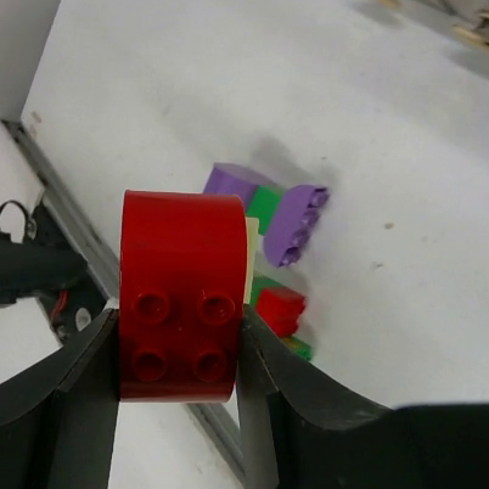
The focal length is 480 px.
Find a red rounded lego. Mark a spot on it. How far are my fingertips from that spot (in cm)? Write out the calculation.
Where the fingertips would meet: at (180, 316), depth ≈ 14.9 cm
Red rounded lego: at (179, 293), depth ≈ 12.1 cm
Ahead = object depth - fingertip depth = 12.1 - 14.9 = -2.8 cm
Right of the fingertips ≈ 0.1 cm
Down from the fingertips ≈ -0.9 cm
Straight-line distance = √(ahead² + right² + down²) = √((-2.8)² + 0.1² + (-0.9)²) = 2.9 cm
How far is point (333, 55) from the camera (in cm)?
34.5
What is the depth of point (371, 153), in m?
0.325
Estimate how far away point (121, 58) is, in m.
0.525
